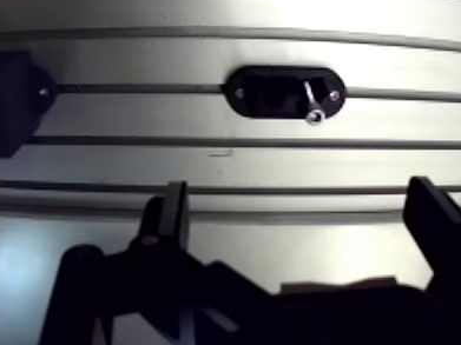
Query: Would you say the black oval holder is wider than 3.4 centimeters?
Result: Yes.
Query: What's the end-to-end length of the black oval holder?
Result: 11 centimeters.
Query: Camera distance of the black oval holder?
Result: 38 centimeters.
